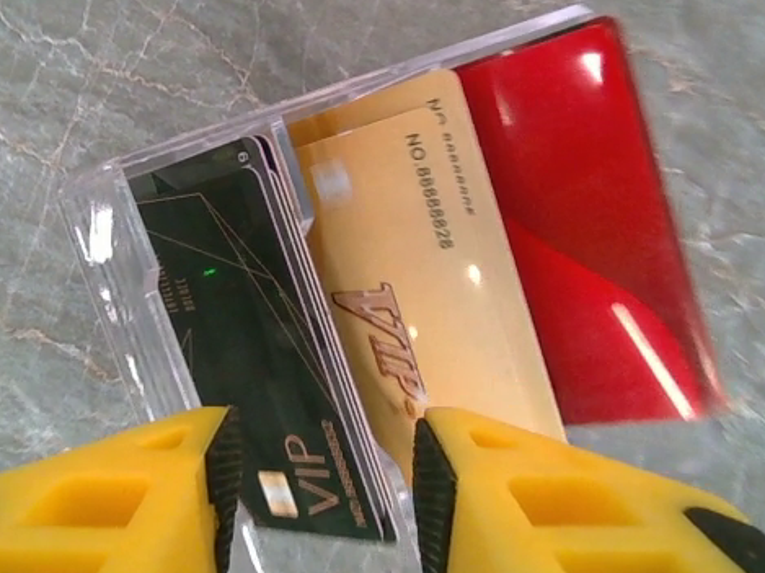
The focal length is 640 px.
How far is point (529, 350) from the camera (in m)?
0.134
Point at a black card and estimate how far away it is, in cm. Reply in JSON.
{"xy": [243, 346], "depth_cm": 14.2}
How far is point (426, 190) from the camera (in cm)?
13.2
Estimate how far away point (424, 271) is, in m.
0.137
